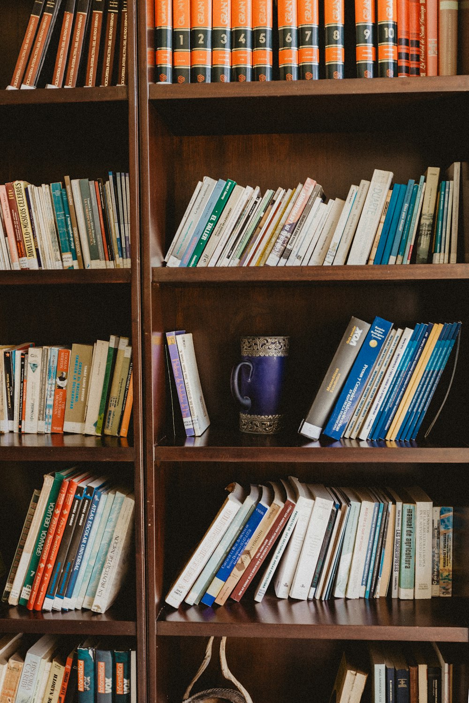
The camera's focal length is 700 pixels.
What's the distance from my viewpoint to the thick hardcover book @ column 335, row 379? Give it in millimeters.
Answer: 1270
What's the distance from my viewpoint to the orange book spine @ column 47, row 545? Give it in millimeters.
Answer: 1262
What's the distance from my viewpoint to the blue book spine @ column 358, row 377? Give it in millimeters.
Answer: 1263
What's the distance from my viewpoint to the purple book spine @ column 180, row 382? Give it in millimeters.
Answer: 1294
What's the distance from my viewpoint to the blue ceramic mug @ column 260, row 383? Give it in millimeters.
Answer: 1300
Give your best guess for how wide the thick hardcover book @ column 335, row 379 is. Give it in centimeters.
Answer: 3.6
